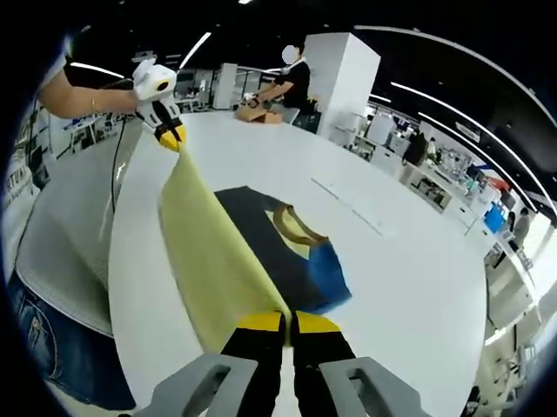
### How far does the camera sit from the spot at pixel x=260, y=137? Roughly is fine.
0.9 m

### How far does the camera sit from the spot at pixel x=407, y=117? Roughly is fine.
4.2 m

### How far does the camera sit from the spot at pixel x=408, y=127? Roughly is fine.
3.7 m

